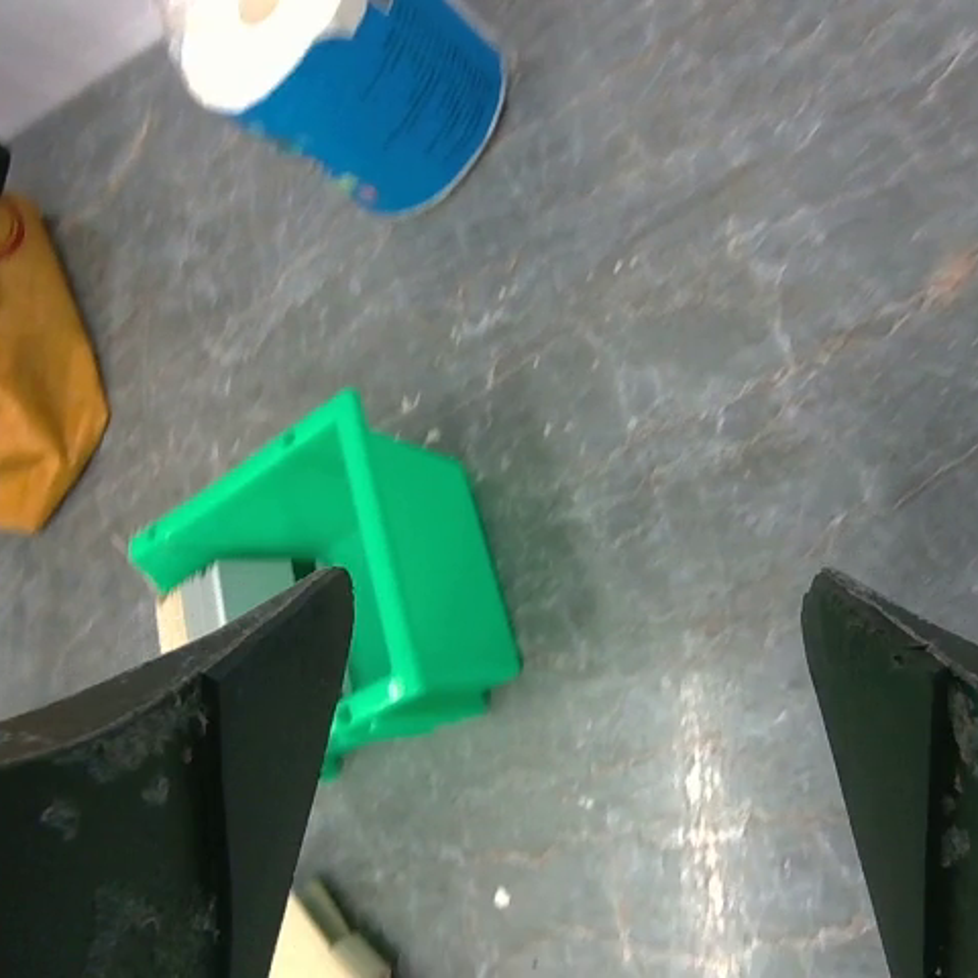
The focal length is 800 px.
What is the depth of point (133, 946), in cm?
7.9
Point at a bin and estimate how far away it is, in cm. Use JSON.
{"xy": [402, 569], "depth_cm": 28.1}
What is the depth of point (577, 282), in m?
0.357
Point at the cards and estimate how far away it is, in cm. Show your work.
Pixel: (235, 593)
Edges: (158, 630), (278, 561)
Apparent size = √((278 - 158)² + (630 - 561)²) = 138 px
Real size ≈ 6.1 cm
Distance = focal length × real size / apparent size = 800 × 6.1 / 138 = 35.4 cm
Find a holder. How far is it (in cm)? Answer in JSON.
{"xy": [327, 944], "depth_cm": 33.2}
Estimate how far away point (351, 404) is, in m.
0.300
